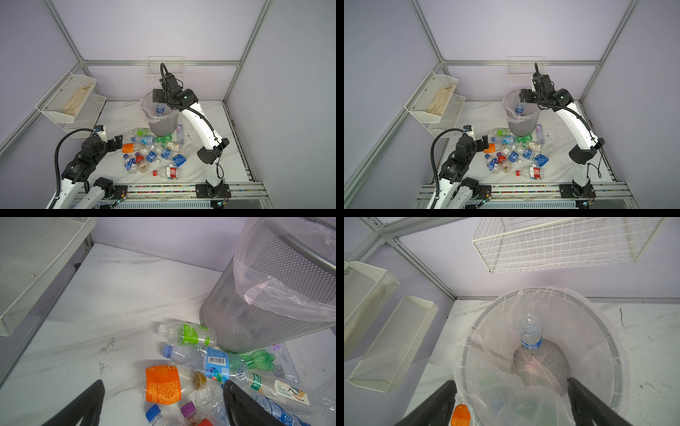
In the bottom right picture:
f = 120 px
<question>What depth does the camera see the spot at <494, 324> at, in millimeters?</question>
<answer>301 mm, roughly.</answer>
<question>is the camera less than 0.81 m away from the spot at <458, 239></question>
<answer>Yes</answer>
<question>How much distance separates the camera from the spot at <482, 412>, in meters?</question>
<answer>I'd estimate 0.186 m.</answer>
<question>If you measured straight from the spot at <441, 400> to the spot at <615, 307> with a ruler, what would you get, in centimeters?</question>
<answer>It's about 59.8 cm.</answer>
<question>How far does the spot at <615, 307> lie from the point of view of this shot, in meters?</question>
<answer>Roughly 0.456 m from the viewpoint.</answer>
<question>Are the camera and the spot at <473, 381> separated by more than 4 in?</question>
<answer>Yes</answer>
